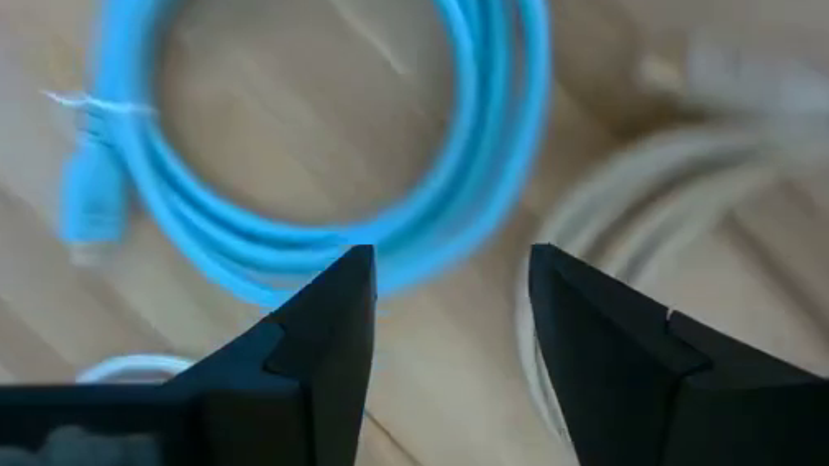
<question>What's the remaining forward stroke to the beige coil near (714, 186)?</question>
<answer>4.8 cm</answer>
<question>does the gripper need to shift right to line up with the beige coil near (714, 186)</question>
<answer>yes</answer>
